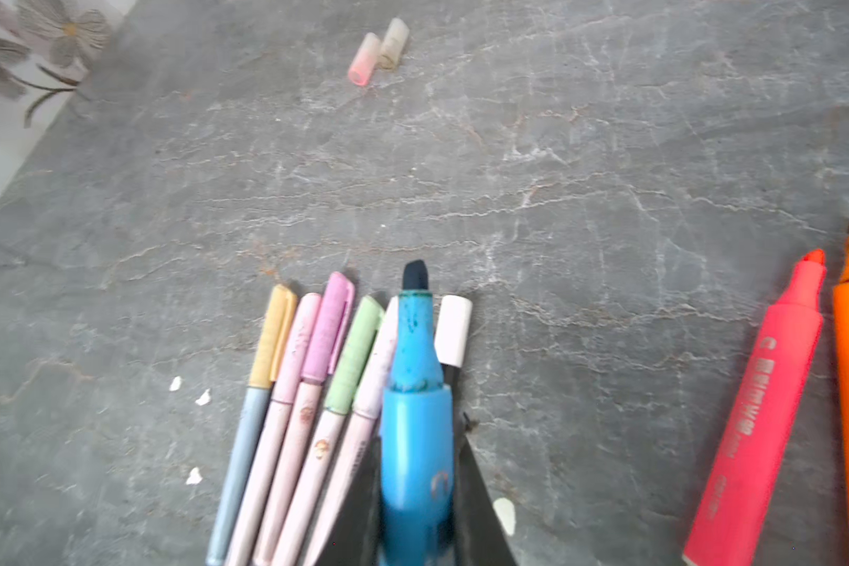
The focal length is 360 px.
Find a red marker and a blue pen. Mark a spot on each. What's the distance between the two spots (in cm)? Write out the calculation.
Red marker: pixel (719, 549), depth: about 11.5 cm
Blue pen: pixel (415, 555), depth: about 7.3 cm
Offset in the image plane: about 10.3 cm
Depth offset = 11.5 - 7.3 = 4.2 cm
Distance = sqrt(offset in the image plane^2 + depth offset^2) = sqrt(10.3^2 + 4.2^2) = 11.1 cm
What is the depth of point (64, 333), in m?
0.303
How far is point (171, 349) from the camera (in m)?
0.252
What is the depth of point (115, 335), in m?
0.279
